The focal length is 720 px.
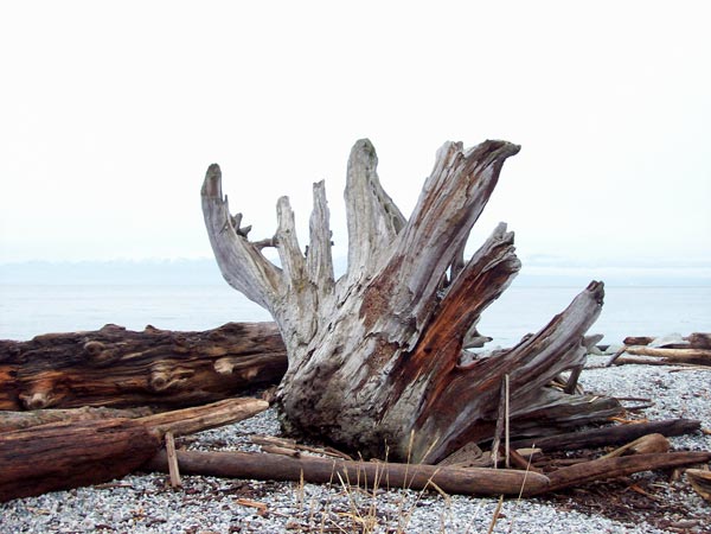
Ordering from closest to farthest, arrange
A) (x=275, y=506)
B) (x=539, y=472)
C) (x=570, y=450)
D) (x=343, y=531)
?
(x=343, y=531) < (x=275, y=506) < (x=539, y=472) < (x=570, y=450)

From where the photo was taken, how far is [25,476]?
14.1ft

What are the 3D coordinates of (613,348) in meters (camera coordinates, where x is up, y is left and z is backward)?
(-1.45, -4.62, -12.96)

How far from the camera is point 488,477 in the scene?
493cm

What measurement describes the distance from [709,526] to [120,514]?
3.78m

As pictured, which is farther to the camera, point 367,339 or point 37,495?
point 367,339

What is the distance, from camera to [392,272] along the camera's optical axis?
20.2ft

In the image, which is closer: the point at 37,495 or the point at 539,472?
the point at 37,495

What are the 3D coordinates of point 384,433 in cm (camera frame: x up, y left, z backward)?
(-133, -23, -580)

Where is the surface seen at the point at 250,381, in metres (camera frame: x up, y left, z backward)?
(-1.20, 1.10, -7.61)

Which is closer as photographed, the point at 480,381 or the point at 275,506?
the point at 275,506

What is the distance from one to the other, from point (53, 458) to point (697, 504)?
449 centimetres

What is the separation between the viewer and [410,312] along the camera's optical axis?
19.7ft

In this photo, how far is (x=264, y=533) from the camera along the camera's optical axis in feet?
12.8

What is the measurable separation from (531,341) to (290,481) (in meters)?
2.65

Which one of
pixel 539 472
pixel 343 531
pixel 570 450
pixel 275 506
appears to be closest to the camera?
pixel 343 531

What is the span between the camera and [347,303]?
20.8 feet

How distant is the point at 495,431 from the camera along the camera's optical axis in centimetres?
618

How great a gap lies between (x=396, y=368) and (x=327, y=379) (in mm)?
572

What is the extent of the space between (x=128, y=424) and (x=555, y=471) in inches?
121

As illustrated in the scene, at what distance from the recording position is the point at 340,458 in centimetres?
547

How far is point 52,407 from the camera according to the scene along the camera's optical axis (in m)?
6.25

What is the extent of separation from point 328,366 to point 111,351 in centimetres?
203
